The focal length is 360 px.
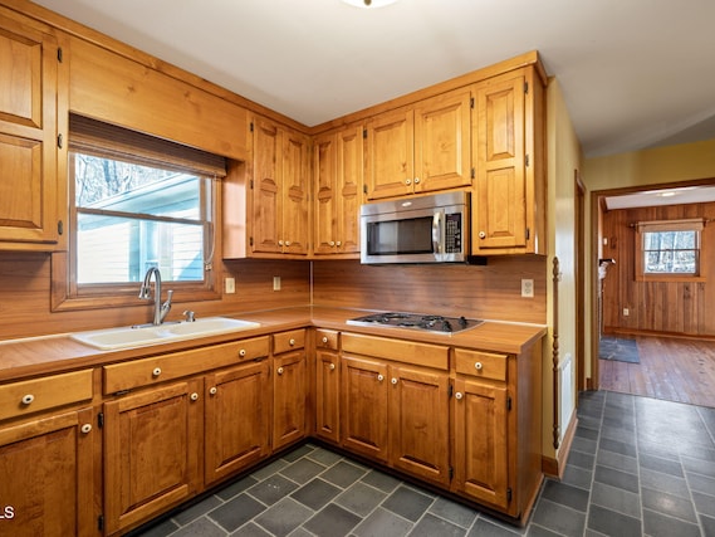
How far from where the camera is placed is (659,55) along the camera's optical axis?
75.3 inches

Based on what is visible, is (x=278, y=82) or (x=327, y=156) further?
(x=327, y=156)

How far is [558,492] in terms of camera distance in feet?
6.55

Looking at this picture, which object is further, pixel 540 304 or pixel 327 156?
pixel 327 156

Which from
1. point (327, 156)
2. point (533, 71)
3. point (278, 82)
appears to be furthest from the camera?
point (327, 156)

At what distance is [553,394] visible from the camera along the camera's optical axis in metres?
2.18

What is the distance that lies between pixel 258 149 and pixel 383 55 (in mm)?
1117

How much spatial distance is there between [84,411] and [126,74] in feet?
5.48

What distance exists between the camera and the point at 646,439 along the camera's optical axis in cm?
256

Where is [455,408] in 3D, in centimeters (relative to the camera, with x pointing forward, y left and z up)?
(188, -52, -73)

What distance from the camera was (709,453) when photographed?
92.6 inches

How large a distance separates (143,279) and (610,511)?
9.55ft

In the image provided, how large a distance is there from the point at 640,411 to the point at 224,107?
409 cm

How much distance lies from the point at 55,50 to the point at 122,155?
0.56 metres

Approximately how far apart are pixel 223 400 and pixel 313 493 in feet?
2.36

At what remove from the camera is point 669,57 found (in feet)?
6.30

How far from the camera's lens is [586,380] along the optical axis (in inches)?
141

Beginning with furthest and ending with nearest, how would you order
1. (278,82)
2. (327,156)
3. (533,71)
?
(327,156) > (278,82) > (533,71)

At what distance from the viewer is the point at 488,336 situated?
190 centimetres

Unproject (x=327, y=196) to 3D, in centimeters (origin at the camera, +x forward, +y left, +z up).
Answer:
(293, 23, 58)

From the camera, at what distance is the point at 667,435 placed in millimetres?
2608

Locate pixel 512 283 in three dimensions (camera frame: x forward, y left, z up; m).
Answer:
(2.35, -1.02, -0.10)

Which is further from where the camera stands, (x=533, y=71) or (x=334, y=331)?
(x=334, y=331)
